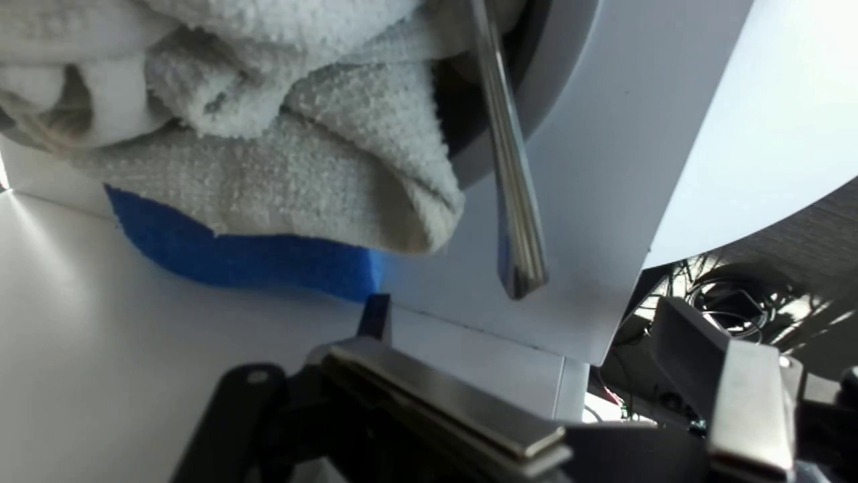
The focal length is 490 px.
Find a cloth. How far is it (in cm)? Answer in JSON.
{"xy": [302, 153], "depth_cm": 14.7}
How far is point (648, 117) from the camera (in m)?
0.130
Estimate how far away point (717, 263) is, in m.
1.484
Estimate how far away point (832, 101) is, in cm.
47.7
